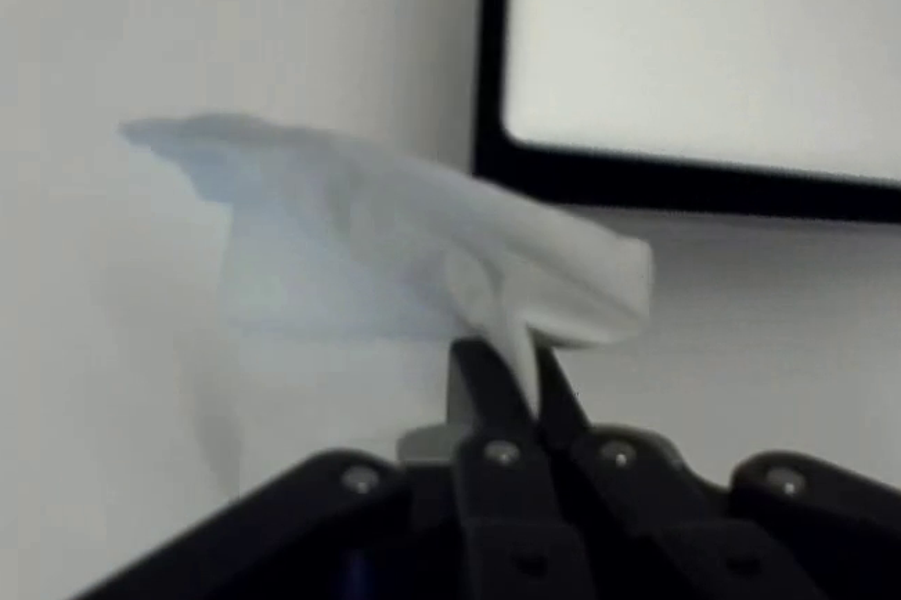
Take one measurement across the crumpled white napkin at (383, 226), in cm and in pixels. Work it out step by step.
Real size ≈ 3.5 cm
Edges: (353, 340), (403, 152)
Size in pixels = √((403 − 353)² + (340 − 152)²) = 195 px
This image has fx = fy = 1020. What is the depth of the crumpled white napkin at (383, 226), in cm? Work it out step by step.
Depth = focal length × real size / size in pixels = 1020 × 3.5 / 195 = 18.3 cm
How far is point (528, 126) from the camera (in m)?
0.18
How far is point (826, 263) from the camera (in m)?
0.23
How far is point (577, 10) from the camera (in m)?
0.18
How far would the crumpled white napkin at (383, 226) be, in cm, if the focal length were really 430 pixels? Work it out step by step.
Depth = focal length × real size / size in pixels = 430 × 3.5 / 195 = 7.7 cm
